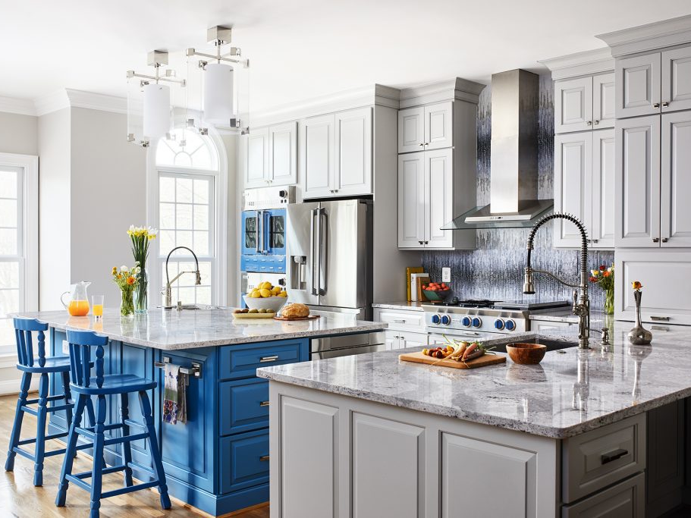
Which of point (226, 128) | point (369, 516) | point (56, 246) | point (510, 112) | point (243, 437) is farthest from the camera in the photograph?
point (56, 246)

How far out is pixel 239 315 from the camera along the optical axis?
441 centimetres

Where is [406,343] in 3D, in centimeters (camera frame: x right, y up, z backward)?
(51, -69, -557)

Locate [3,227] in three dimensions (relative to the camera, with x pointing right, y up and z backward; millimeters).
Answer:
(-3279, 298, -6490)

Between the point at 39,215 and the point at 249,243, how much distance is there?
206cm

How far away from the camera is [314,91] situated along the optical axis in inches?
239

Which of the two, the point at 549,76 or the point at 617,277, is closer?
the point at 617,277

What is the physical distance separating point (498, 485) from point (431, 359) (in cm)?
85

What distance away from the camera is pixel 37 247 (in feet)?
21.7

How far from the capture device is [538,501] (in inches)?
67.0

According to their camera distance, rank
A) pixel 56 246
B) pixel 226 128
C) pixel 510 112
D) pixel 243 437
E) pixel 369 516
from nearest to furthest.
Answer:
pixel 369 516 → pixel 243 437 → pixel 226 128 → pixel 510 112 → pixel 56 246

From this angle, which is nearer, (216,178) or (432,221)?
(432,221)

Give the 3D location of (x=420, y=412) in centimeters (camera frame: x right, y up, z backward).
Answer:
(22, -45, -199)

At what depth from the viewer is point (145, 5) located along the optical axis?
156 inches

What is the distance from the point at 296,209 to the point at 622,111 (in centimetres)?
307

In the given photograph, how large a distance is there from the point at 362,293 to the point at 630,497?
3.94m

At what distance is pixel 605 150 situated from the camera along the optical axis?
4.68m

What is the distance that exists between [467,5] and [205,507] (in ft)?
10.2

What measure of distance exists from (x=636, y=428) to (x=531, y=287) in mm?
844

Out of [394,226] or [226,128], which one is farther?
[394,226]

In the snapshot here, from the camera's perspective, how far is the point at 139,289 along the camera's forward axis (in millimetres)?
4882

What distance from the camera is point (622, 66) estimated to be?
4.35m

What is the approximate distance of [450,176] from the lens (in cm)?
564
